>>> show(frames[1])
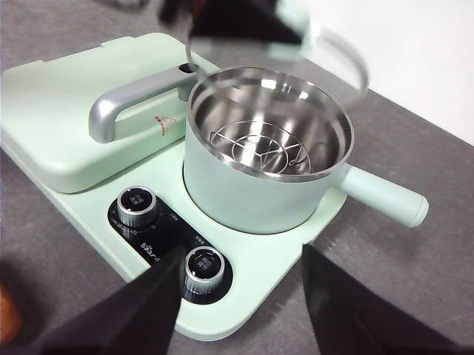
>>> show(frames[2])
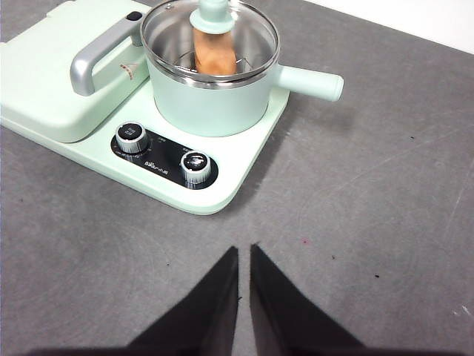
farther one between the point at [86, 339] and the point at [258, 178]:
the point at [258, 178]
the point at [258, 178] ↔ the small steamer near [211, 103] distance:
130 mm
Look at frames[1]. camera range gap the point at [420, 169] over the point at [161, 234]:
224 mm
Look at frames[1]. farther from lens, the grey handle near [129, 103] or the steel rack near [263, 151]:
the steel rack
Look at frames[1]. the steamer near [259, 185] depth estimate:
269 mm
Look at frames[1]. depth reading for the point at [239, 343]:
304 mm
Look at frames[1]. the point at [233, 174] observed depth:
270 mm
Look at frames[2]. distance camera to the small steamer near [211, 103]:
371 mm
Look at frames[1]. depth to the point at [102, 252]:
289 mm
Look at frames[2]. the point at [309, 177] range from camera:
463 mm
